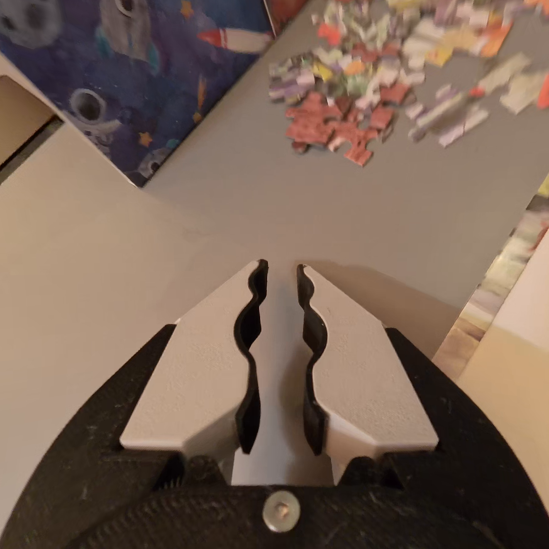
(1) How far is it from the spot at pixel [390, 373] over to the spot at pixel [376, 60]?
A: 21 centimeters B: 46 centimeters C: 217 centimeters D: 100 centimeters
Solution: A
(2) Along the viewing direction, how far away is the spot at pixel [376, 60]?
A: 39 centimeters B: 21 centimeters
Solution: B
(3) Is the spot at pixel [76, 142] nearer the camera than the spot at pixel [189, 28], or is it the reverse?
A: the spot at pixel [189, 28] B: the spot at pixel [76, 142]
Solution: A
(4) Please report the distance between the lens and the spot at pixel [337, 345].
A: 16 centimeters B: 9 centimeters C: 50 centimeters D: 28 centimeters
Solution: B
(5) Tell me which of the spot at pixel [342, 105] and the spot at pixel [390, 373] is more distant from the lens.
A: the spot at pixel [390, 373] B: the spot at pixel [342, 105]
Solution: B
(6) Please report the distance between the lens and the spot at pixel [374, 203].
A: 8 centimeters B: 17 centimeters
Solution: B
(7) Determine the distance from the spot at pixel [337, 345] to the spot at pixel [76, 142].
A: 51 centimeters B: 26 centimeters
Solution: B
